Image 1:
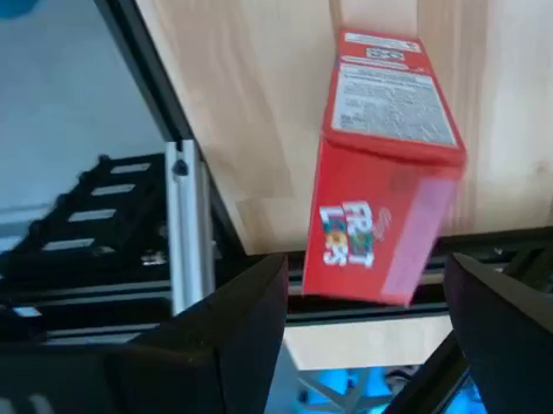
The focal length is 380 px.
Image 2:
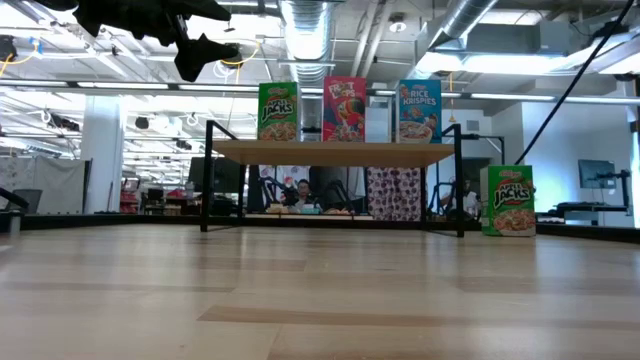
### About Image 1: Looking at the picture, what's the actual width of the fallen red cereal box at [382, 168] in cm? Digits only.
4.3

